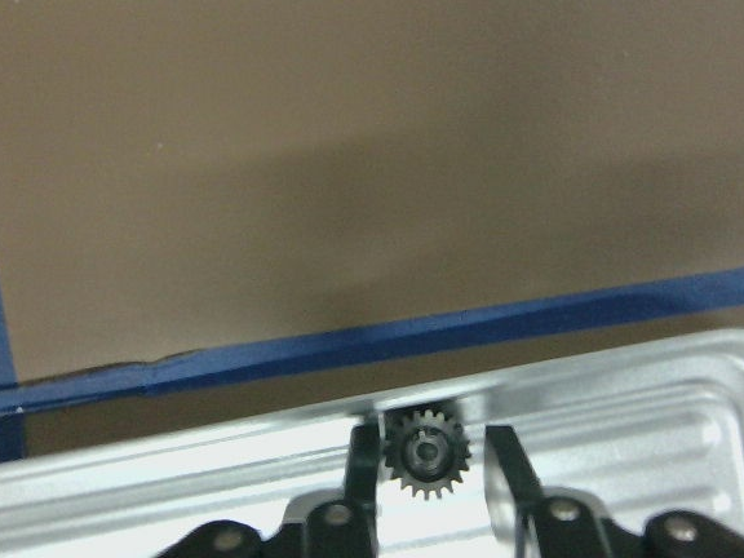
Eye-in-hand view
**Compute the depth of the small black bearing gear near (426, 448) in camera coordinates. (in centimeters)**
~14.4 cm

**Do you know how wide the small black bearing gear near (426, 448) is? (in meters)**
~0.020 m

